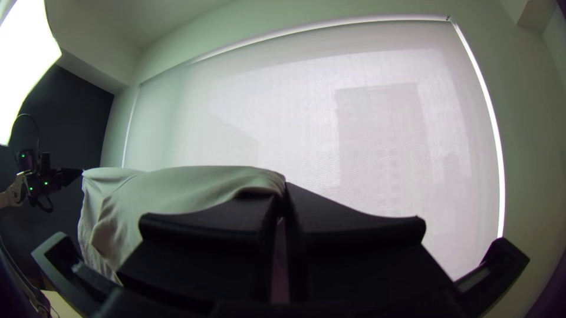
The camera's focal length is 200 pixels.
1. If you measured from the camera, would the spot at pixel (398, 116) or the spot at pixel (193, 159) be closer?
spot at pixel (398, 116)
2. If you measured from the camera, would the spot at pixel (147, 102) or the spot at pixel (312, 37) be closer?
spot at pixel (312, 37)
3. If you measured from the camera, would the spot at pixel (411, 125) or the spot at pixel (144, 24) be closer?
spot at pixel (411, 125)
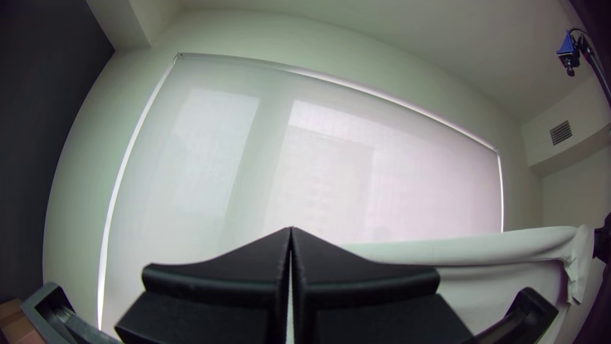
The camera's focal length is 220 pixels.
4. If you measured from the camera, would the spot at pixel (206, 107) or the spot at pixel (276, 17) be closer?
spot at pixel (206, 107)
5. If you measured from the camera, would the spot at pixel (410, 11) or the spot at pixel (167, 52) be closer?
spot at pixel (410, 11)
6. If you measured from the camera, would the spot at pixel (311, 183) or the spot at pixel (299, 26) be closer?
spot at pixel (311, 183)
